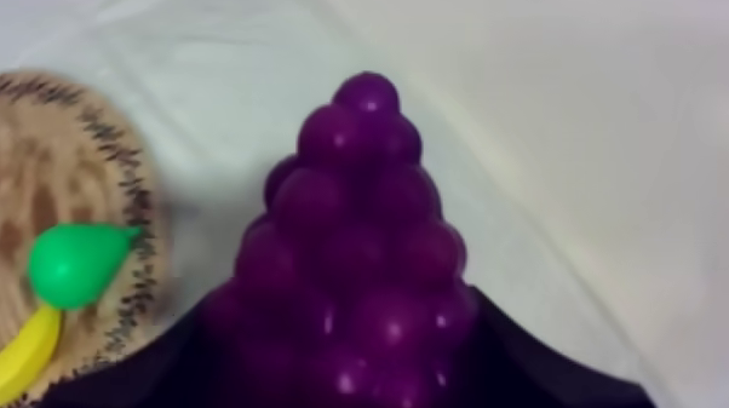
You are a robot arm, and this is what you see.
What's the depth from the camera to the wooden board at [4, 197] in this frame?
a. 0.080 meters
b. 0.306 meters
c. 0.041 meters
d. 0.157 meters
b
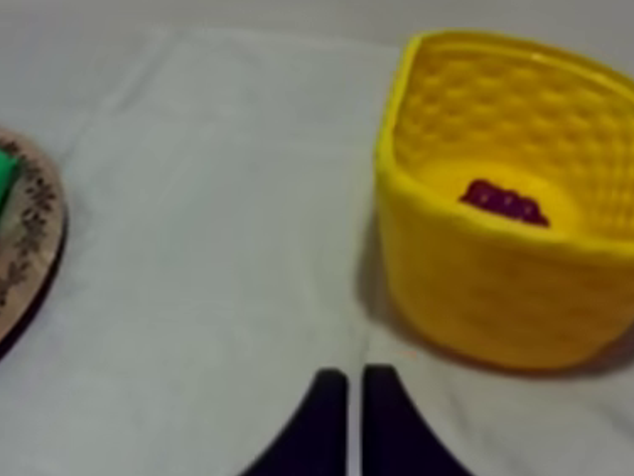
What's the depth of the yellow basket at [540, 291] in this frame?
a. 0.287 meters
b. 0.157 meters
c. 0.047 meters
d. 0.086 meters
a
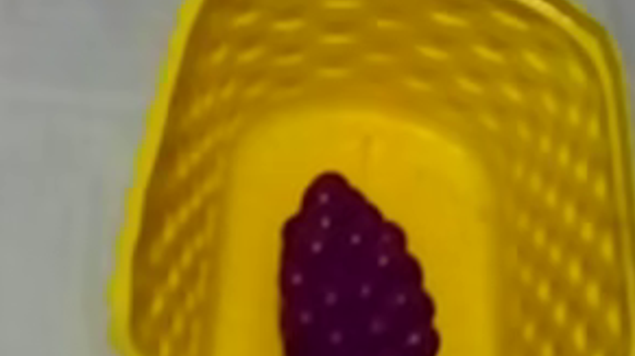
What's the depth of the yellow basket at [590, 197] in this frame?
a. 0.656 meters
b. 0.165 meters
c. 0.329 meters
c
